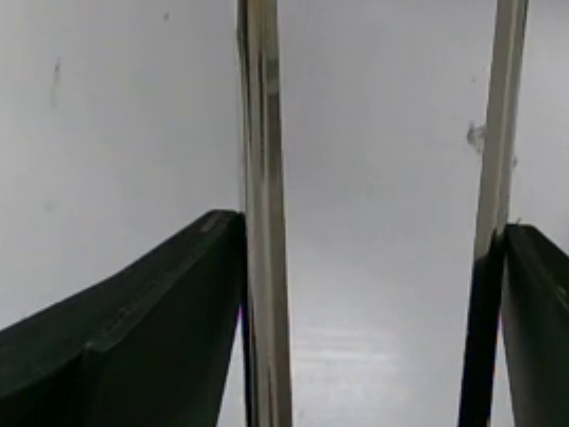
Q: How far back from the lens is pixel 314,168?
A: It's roughly 0.325 meters from the lens.
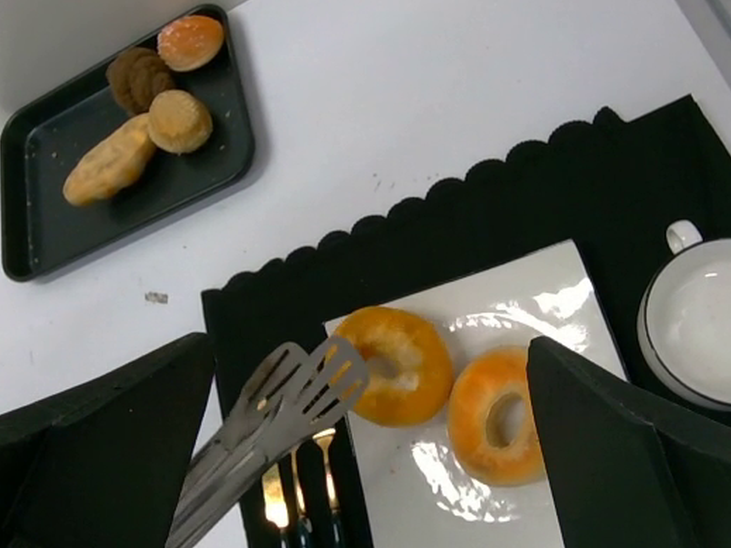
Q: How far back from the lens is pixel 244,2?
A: It's roughly 0.643 meters from the lens.
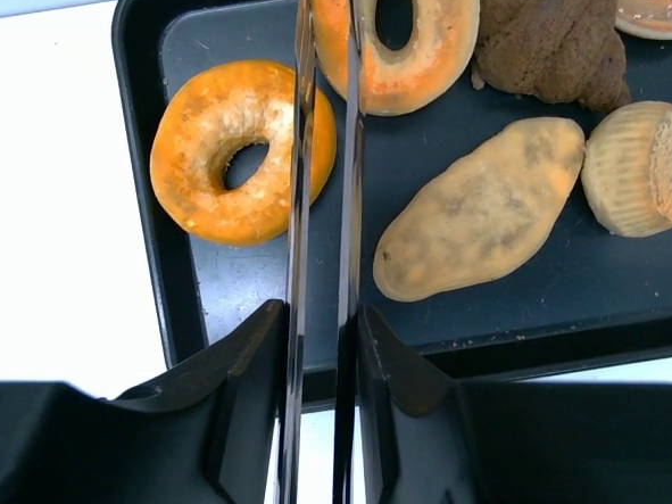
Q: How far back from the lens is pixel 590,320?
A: It's roughly 0.252 meters from the lens.
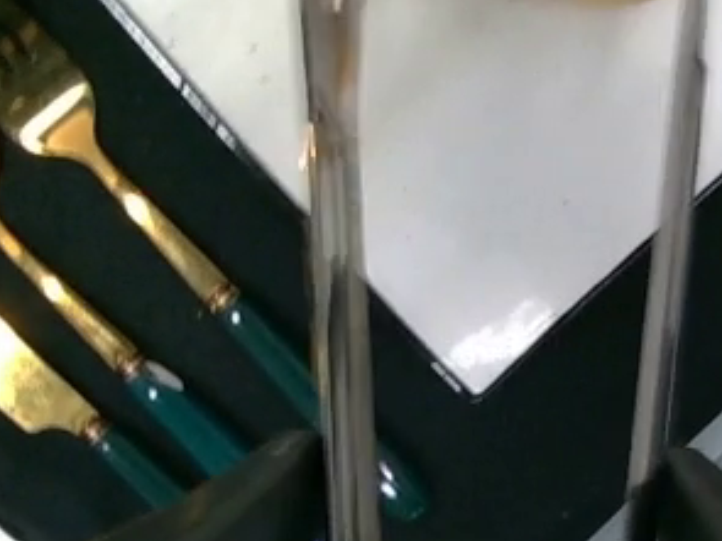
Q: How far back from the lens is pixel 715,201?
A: It's roughly 0.274 meters from the lens.
